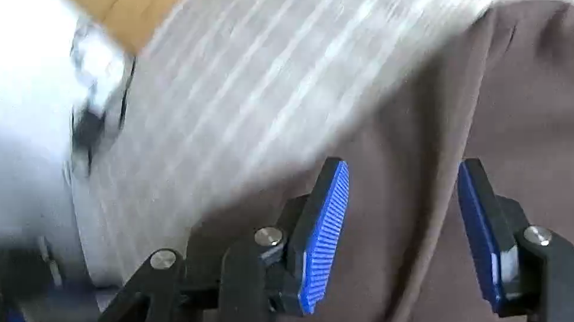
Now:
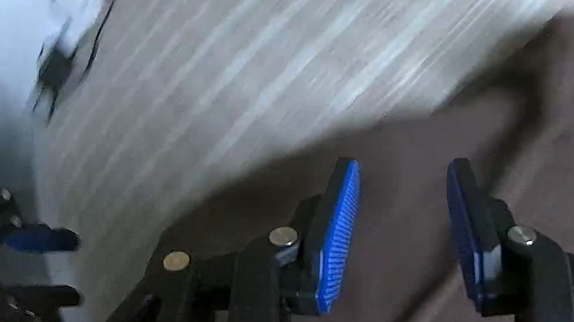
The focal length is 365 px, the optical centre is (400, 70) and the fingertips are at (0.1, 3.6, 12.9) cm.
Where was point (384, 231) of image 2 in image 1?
[368, 229]
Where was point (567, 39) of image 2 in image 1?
[508, 19]
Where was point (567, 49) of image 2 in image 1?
[508, 28]
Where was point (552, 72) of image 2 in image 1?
[493, 50]
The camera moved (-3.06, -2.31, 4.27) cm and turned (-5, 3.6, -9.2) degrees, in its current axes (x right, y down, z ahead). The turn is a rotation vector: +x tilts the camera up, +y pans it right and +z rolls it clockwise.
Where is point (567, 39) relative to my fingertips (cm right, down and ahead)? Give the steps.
Same point in image 1: (508, 19)
Lens distortion: too large to triangulate
Estimated depth ≈ 21.2 cm
Right of the camera ≈ 10.5 cm
Down from the camera ≈ -2.0 cm
From the fingertips = (right, down, depth) - fingertips = (10.5, -2.0, 21.2) - (0.1, 3.6, 12.9) = (10.4, -5.6, 8.3) cm
Would closing now pinch that exact spot? no
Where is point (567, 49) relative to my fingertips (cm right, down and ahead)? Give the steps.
Same point in image 1: (508, 28)
Lens distortion: too large to triangulate
Estimated depth ≈ 20.9 cm
Right of the camera ≈ 10.3 cm
Down from the camera ≈ -1.3 cm
From the fingertips = (right, down, depth) - fingertips = (10.3, -1.3, 20.9) - (0.1, 3.6, 12.9) = (10.2, -4.9, 8.0) cm
Would closing now pinch that exact spot? no
